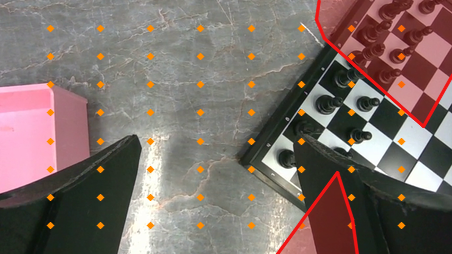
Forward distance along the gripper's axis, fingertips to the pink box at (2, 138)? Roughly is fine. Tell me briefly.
Still 7 cm.
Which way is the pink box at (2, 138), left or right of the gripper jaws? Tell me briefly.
Left, as far as I can tell.
